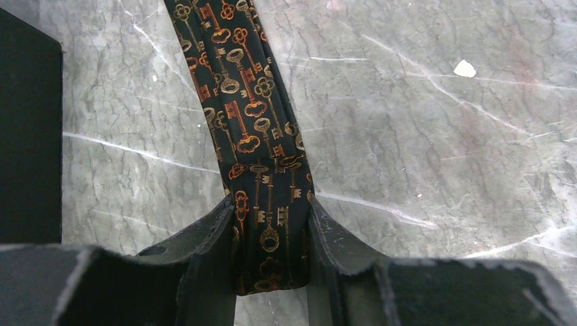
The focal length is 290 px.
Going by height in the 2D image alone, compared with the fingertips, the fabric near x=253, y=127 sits higher.
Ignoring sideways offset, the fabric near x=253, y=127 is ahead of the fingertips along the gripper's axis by 3.6 cm.
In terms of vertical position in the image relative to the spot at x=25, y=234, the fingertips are further up.
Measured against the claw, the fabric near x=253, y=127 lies left.
